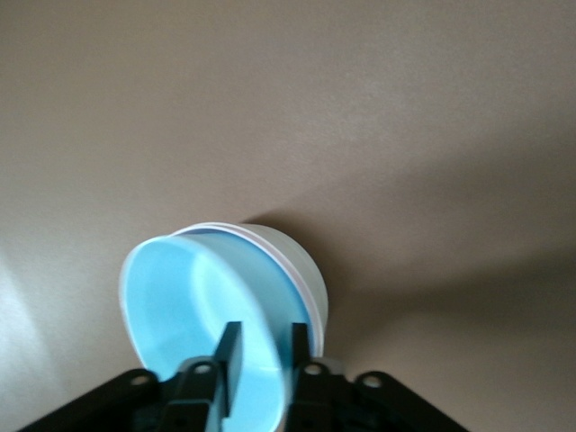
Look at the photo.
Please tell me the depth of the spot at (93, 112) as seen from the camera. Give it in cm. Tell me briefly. 27.5 centimeters from the camera.
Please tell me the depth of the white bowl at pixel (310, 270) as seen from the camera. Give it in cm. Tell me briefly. 20.1 centimeters from the camera.
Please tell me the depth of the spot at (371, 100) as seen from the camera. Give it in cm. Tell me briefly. 18.9 centimeters from the camera.
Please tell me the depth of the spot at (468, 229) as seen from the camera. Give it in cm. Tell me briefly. 18.0 centimeters from the camera.
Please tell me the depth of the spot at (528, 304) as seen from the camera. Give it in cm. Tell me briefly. 17.5 centimeters from the camera.
